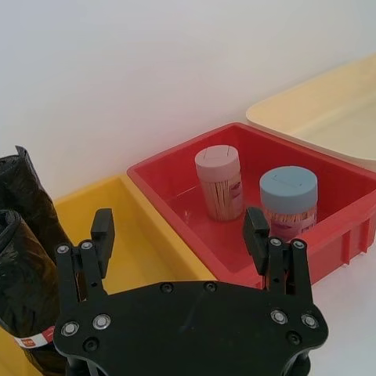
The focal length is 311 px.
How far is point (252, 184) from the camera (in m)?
0.427
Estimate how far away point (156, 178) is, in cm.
42.2
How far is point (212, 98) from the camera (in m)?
0.493
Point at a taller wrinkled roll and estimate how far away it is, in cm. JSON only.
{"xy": [16, 196], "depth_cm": 24.6}
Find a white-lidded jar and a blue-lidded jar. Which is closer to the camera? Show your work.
White-lidded jar: at (220, 182), depth ≈ 34.7 cm
Blue-lidded jar: at (288, 200), depth ≈ 26.4 cm
Depths: 26.4 < 34.7
Closer: blue-lidded jar
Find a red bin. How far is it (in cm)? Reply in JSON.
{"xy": [334, 235], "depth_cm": 24.0}
